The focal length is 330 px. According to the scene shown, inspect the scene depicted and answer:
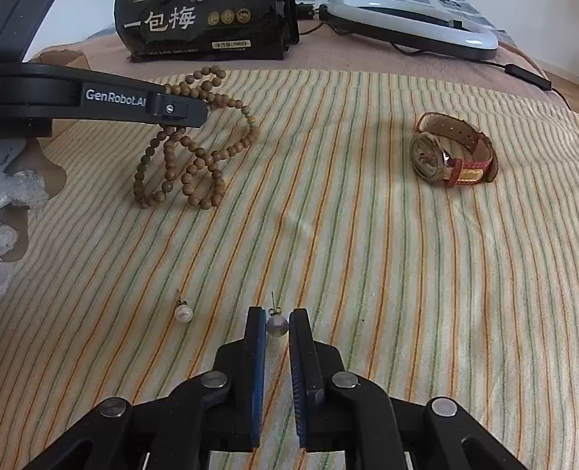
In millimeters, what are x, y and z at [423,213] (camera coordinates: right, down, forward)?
(75, -12, 171)

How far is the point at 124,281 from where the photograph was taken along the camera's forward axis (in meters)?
0.15

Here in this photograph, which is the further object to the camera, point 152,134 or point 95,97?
point 152,134

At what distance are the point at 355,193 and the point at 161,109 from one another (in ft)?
0.37

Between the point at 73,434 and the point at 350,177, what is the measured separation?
0.18 m

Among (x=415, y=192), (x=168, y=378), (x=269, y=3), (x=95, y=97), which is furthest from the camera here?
(x=269, y=3)

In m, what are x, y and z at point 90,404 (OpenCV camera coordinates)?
(-0.090, 0.079, 0.114)

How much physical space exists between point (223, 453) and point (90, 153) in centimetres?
24.2

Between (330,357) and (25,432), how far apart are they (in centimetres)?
15.7

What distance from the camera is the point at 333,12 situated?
0.35 meters

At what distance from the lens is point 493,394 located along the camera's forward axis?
4.29 inches

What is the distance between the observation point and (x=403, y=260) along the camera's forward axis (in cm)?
15.4

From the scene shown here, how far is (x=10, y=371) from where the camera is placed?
0.389 ft

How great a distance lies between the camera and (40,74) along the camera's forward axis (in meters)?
0.07

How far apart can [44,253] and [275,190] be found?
15.7cm

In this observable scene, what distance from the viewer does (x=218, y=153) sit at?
202 mm

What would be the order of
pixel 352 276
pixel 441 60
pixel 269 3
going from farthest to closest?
pixel 441 60, pixel 269 3, pixel 352 276

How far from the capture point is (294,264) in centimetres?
15.6

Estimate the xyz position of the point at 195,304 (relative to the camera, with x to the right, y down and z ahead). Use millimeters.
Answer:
(-44, 33, 146)

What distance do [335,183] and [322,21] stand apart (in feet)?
1.16

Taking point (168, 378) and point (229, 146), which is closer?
point (168, 378)

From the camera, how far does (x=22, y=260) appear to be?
6.49 inches

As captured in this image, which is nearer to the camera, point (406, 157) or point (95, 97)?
point (95, 97)
